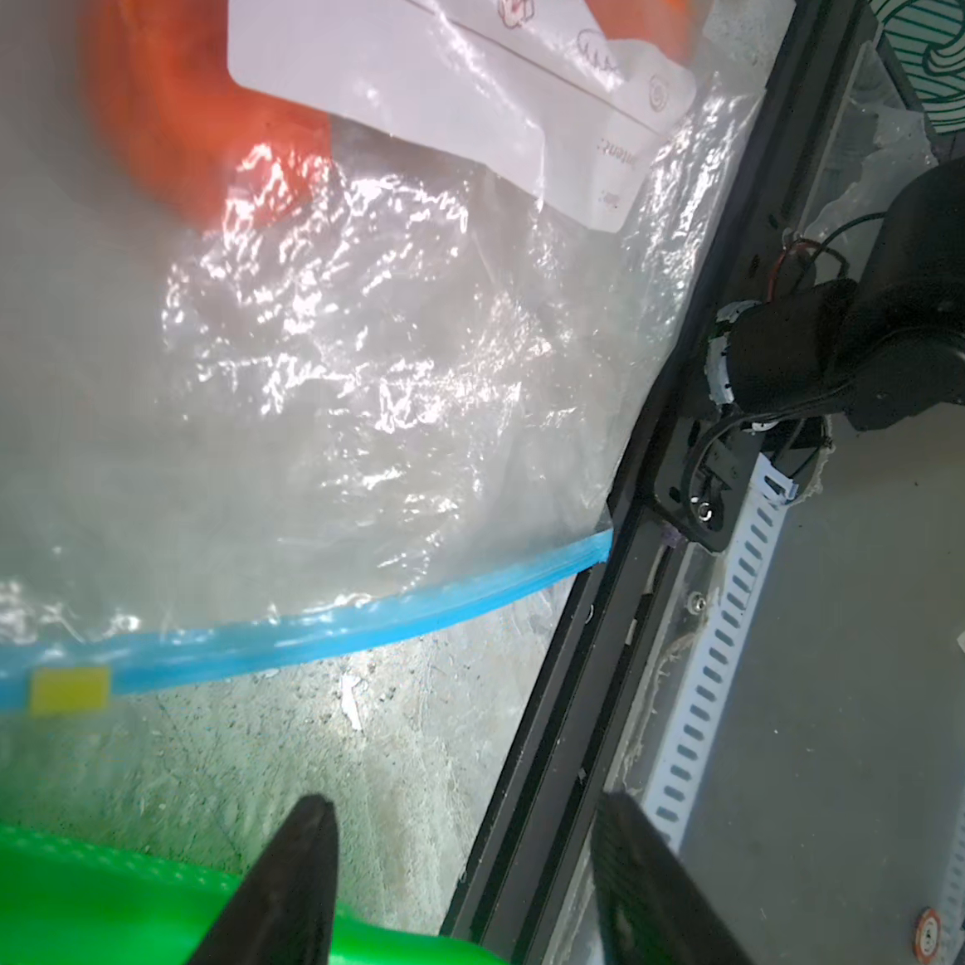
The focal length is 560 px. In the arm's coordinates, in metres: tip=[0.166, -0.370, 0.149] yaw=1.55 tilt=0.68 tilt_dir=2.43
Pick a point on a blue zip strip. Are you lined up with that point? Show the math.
Blue zip strip: at (280, 631)
Spot straight below the gripper: (306, 648)
Gap right in the picture ≈ -0.009 m
Gap up in the picture ≈ 0.006 m
Picture right, in the arm's axes = (cos(yaw), sin(yaw)) = (cos(1.55), sin(1.55)) = (0.021, 1.000)
Picture up, in the arm's axes = (-sin(yaw), cos(yaw)) = (-1.000, 0.021)
Move = gap right · picture right + gap up · picture up = -0.009 · (0.021, 1.000) + 0.006 · (-1.000, 0.021) = (-0.006, -0.009) m
New position = tip + move = (0.166, -0.370) + (-0.006, -0.009) = (0.160, -0.379) m
Distance to move = √((-0.006)² + (-0.009)²) = 0.011 m
Lined up (within 0.02 m)? 0.011 < 0.02, so yes
